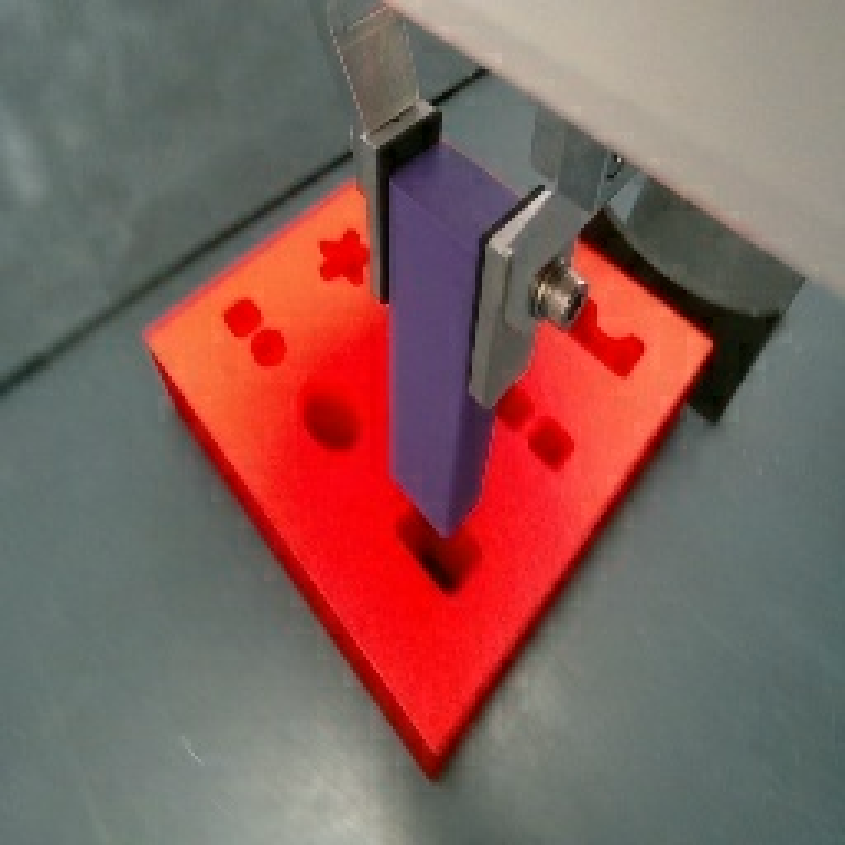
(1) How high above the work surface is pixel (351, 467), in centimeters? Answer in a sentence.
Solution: Relative to the work surface, the height of pixel (351, 467) is 4.9 centimetres.
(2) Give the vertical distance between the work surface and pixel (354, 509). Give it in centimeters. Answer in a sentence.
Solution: Pixel (354, 509) is 4.9 centimetres above the work surface.
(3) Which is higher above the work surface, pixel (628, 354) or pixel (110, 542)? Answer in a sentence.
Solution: Of pixel (628, 354) and pixel (110, 542), pixel (628, 354) is higher.
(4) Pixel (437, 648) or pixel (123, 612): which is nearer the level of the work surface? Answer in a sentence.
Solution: The one that's lower is pixel (123, 612).
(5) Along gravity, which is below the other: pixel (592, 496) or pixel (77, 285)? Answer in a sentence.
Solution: Of pixel (592, 496) and pixel (77, 285), pixel (77, 285) is lower.
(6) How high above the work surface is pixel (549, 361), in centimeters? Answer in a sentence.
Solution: Relative to the work surface, the height of pixel (549, 361) is 5.0 centimetres.
